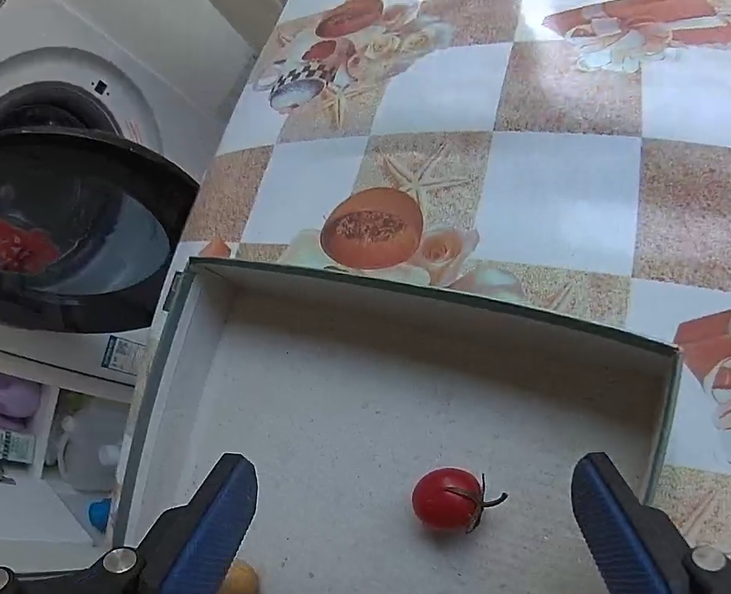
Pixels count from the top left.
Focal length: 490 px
Input: What is the depth value of the surface at (391, 212)? In m, please. Answer in a sentence.
Output: The z-distance from the camera to the surface at (391, 212) is 0.218 m.
Input: Please report the distance between the lens and the surface at (706, 76). In m, please. Answer in a sentence.
Output: From the look of it, the surface at (706, 76) is 0.161 m from the camera.
Input: Where along the depth axis is the surface at (617, 457), counting from the camera? In m, please. Answer in a sentence.
Output: Relative to the camera, the surface at (617, 457) sits at a depth of 0.138 m.
Input: I'm wondering how far the surface at (424, 76) is from the surface at (93, 312). In m, please. Answer in a sentence.
Output: As the crow flies, the surface at (93, 312) to the surface at (424, 76) is 0.739 m.
Input: Please compute the straight-line distance between the surface at (391, 212) and the surface at (61, 144). In m, please. Answer in a sentence.
Output: distance from the surface at (391, 212) to the surface at (61, 144) is roughly 0.381 m
Input: how far is it the surface at (617, 457) to the surface at (307, 295)
In m, please. Answer in a sentence.
Output: The straight-line distance between the surface at (617, 457) and the surface at (307, 295) is 0.139 m.
Input: Which one is more in the foreground, the surface at (93, 312) or the surface at (424, 76)? Answer in a sentence.
Output: Looking at the surface at (93, 312) and the surface at (424, 76), the camera sits closer to the surface at (424, 76).
